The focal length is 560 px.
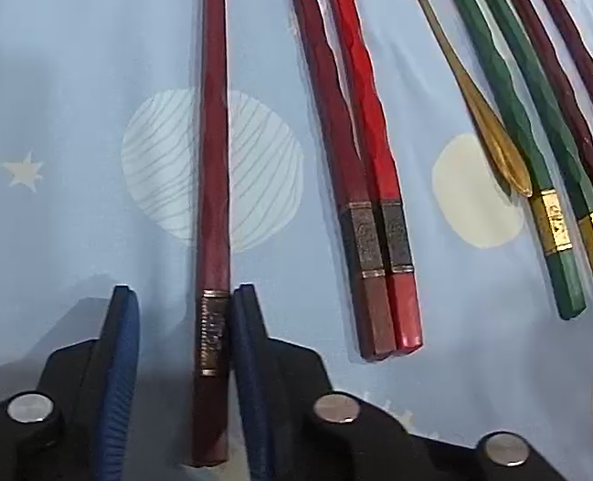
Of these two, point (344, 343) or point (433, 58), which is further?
point (433, 58)

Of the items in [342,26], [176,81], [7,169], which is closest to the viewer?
[7,169]

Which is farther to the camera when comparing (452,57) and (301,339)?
(452,57)

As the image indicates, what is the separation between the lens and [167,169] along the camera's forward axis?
136 millimetres

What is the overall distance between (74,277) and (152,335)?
0.073 ft

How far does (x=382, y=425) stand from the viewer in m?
0.08

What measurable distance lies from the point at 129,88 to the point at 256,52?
0.04 meters

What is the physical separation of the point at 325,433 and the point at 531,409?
0.10 meters

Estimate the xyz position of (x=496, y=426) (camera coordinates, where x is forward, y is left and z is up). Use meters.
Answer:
(0.143, -0.056, -0.052)

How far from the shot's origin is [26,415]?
7.2 centimetres

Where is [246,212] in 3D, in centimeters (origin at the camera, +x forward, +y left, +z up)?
(13.9, 1.2, 0.7)

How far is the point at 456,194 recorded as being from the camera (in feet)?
0.53

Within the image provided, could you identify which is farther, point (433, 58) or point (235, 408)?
point (433, 58)

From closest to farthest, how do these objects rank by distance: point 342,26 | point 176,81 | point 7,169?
point 7,169 < point 176,81 < point 342,26

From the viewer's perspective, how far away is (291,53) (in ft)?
0.52

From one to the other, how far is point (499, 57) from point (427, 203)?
0.07 m

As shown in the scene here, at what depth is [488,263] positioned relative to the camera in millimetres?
157

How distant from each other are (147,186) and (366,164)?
0.06 meters

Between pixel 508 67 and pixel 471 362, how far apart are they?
0.10 m

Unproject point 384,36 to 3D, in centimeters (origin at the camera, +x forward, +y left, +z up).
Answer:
(17.1, -3.0, 6.4)

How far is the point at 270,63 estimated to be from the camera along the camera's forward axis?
0.509 feet

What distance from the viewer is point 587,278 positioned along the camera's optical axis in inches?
6.52

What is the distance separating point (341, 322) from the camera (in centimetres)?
13.9
